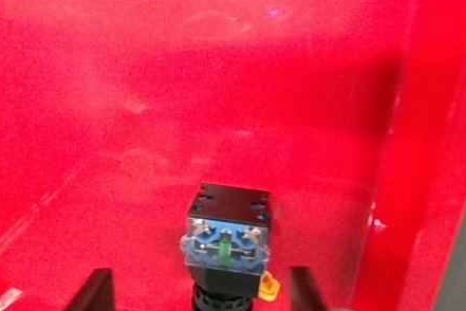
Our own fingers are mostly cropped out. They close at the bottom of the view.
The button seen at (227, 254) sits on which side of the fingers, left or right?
Going by the photo, right.
